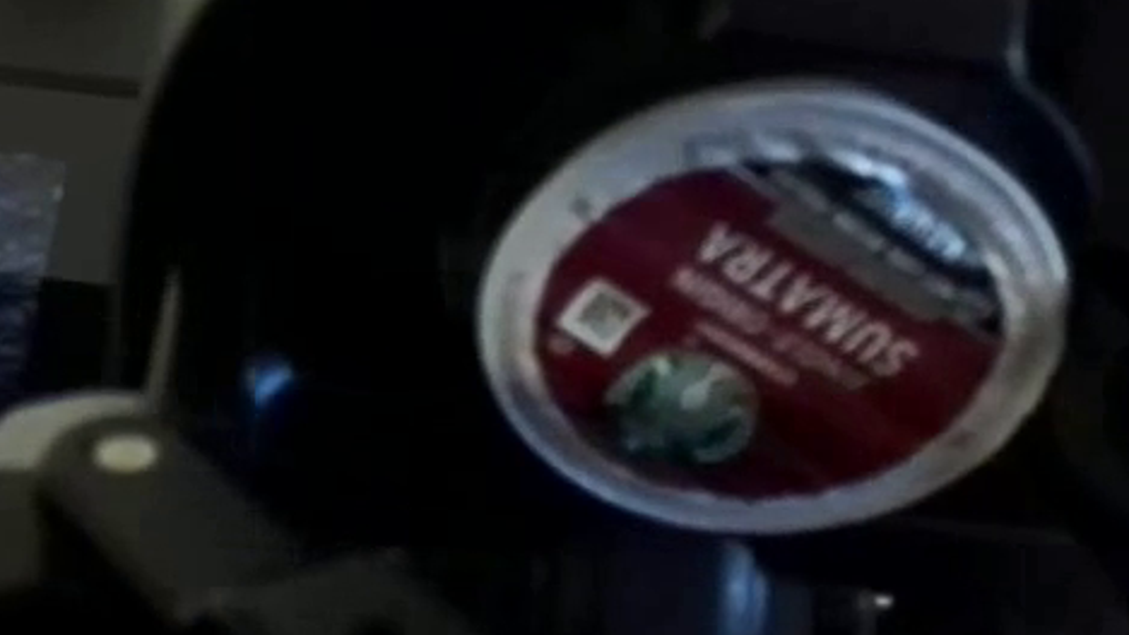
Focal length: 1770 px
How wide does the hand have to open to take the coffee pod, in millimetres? 50mm
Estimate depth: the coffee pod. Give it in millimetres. 151mm
